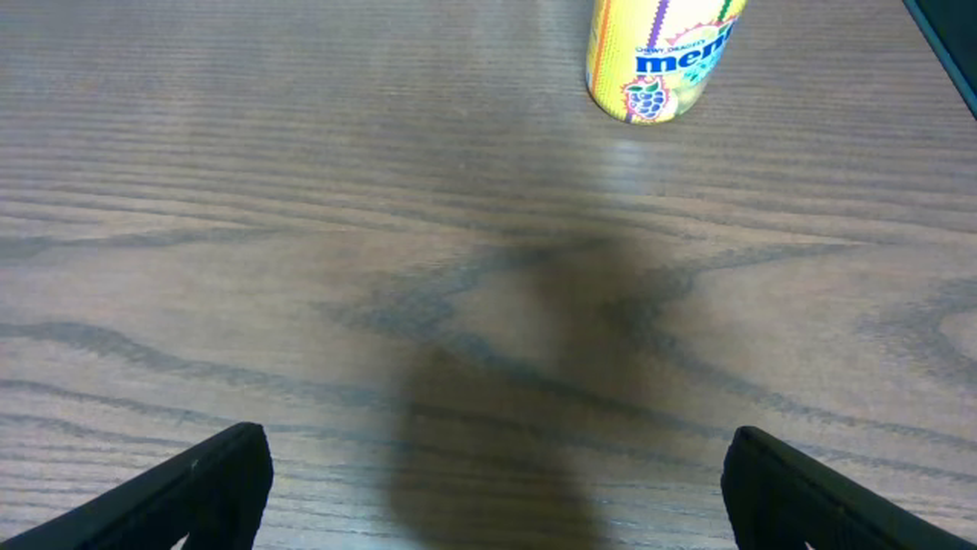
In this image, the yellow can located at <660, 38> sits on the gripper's right.
